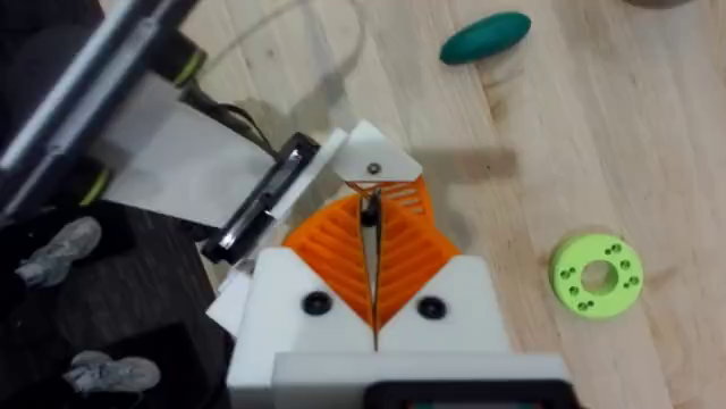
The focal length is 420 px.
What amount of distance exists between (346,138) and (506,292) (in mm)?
290

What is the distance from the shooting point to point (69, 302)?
1.537 meters

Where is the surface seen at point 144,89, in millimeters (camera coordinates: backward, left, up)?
(-159, 86, 42)

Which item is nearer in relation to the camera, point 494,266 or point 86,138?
point 86,138

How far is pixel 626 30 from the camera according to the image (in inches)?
16.64

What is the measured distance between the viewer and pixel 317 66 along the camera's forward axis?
0.445 m

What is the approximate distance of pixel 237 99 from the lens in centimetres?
45.4

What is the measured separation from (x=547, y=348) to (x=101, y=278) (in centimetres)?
158.0

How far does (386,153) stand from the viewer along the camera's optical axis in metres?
0.274

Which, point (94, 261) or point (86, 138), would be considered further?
point (94, 261)

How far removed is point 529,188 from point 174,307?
4.769ft

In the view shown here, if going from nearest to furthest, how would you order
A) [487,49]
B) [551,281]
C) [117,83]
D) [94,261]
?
1. [117,83]
2. [487,49]
3. [551,281]
4. [94,261]

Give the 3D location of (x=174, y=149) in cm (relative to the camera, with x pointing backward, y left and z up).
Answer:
(-19.7, 9.2, 2.3)

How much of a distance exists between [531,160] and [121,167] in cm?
38.4

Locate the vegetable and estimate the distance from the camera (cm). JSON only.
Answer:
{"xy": [486, 36], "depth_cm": 40.1}

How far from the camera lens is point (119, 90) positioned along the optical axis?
0.483ft

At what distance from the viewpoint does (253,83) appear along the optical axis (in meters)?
0.452

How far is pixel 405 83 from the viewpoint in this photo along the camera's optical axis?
441 mm
